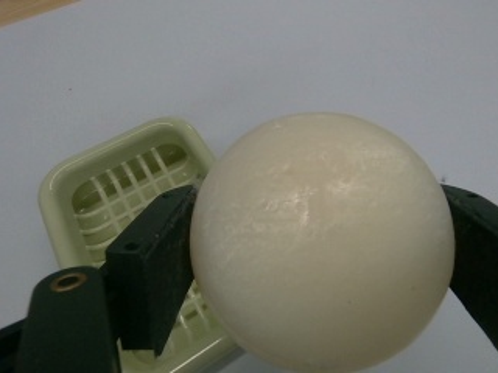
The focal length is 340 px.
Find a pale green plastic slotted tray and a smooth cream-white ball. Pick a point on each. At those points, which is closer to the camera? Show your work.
Pale green plastic slotted tray: pixel (105, 182), depth ≈ 18.5 cm
Smooth cream-white ball: pixel (322, 240), depth ≈ 7.1 cm
Depths: 7.1 < 18.5
Closer to the camera: smooth cream-white ball
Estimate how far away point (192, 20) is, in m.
0.270
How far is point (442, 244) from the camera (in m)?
0.077
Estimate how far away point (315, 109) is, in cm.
23.1
